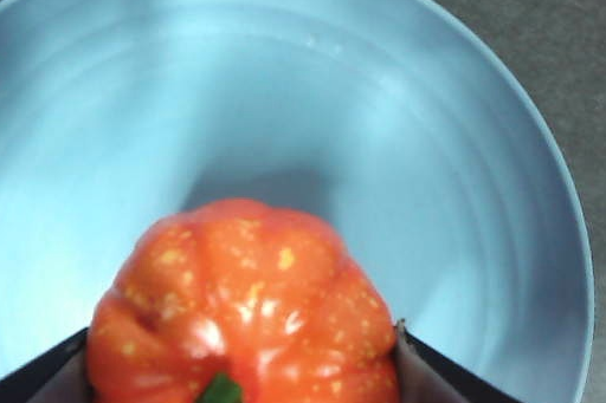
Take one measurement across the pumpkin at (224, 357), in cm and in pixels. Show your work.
Real size ≈ 6.6 cm
Edge pixels: (88, 362), (388, 352)
Size in pixels = √((388 - 88)² + (362 - 352)²) = 300 px
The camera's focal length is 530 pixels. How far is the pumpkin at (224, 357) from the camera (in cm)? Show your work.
Depth = focal length · real size / size in pixels = 530 · 6.6 / 300 = 11.7 cm
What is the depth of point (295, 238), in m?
0.122
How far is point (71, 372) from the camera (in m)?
0.109
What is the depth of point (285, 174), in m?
0.165
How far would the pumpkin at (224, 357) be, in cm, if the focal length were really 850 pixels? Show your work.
Depth = focal length · real size / size in pixels = 850 · 6.6 / 300 = 18.7 cm
